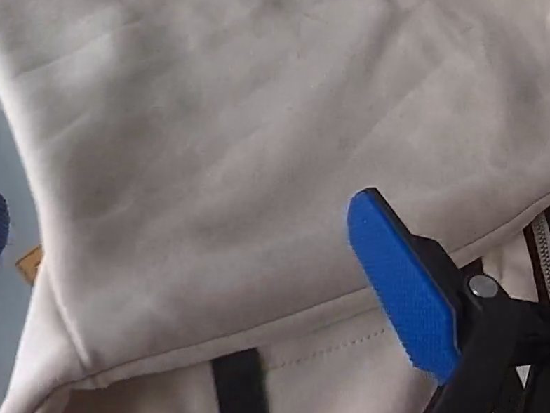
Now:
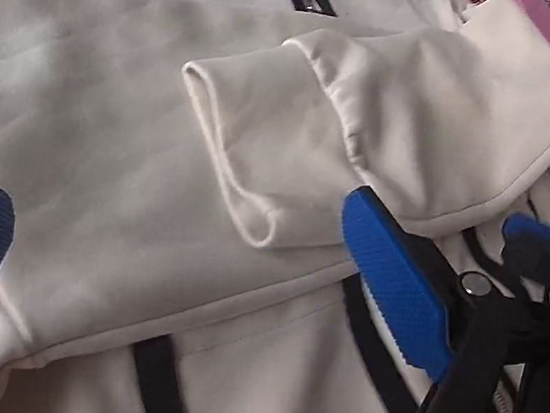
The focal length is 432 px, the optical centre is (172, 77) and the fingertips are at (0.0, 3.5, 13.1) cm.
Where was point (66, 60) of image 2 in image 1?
[134, 47]
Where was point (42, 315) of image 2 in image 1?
[103, 331]
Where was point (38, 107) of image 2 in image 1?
[105, 102]
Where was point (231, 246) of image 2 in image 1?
[326, 240]
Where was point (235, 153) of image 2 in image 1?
[330, 129]
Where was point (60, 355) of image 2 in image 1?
[126, 374]
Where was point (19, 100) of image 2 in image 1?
[84, 97]
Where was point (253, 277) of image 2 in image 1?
[352, 277]
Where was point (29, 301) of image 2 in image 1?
[90, 317]
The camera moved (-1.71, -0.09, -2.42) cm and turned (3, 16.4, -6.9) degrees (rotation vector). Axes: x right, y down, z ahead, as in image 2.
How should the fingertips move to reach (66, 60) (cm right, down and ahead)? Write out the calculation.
Same point in image 1: (134, 47)
Lens distortion: small
With the camera's turn undone = (134, 47) rotated by (-3, -16.4, 6.9) degrees = (6, 56)
Disparity in x = 6 - 66 = -60 px
Pixels from centre = 6 - 172 = -166 px
Depth = (focal length * move right - pixels from centre * move ahead) / disparity = (432 * (-1.71) - (-166) * (-2.42)) / (-60) = (-738.72 - 401.72) / (-60) = -1140.44 / (-60) = 19.0 cm
Right of the camera = (x - centre x) * depth / focal length = (66 - 172) * 19.0 / 432 = -4.7 cm
Down from the camera = (y - centre y) * depth / focal length = (60 - 77) * 19.0 / 432 = -0.7 cm
From the fingertips = (right, down, depth) - fingertips = (-4.7, -0.7, 19.0) - (0.0, 3.5, 13.1) = (-4.7, -4.2, 5.9) cm
Is that point where the fingertips would close? no
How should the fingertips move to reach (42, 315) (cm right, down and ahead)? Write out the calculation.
Same point in image 1: (103, 331)
Lens distortion: large, but it mostly cancels out here
With the camera's turn undone = (103, 331) rotated by (-3, -16.4, 6.9) degrees = (-76, 372)
Disparity in x = -76 - 42 = -118 px
Pixels from centre = -76 - 172 = -248 px
Depth = (focal length * move right - pixels from centre * move ahead) / disparity = (432 * (-1.71) - (-248) * (-2.42)) / (-118) = (-738.72 - 600.16) / (-118) = -1338.88 / (-118) = 11.3 cm
Right of the camera: about -4.0 cm
Down from the camera: about 7.2 cm
From the fingertips = (right, down, depth) - fingertips = (-4.0, 7.2, 11.3) - (0.0, 3.5, 13.1) = (-4.0, 3.7, -1.8) cm
Is that point where the fingertips would close? no
